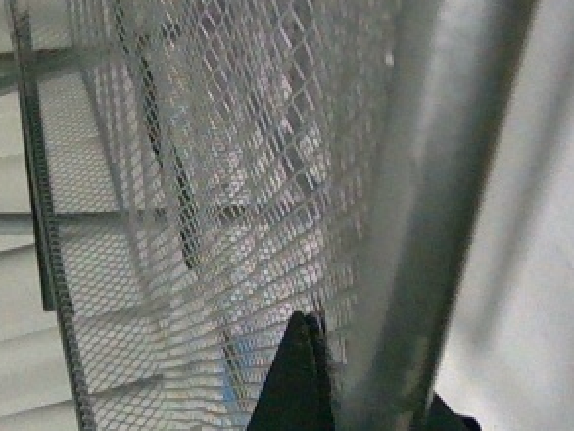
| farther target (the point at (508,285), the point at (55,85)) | The point at (55,85) |
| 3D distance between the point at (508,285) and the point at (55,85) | 0.234 metres |
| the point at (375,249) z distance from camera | 0.063 metres |
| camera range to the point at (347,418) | 0.072 metres |
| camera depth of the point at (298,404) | 0.081 metres |
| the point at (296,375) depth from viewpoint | 0.085 metres |
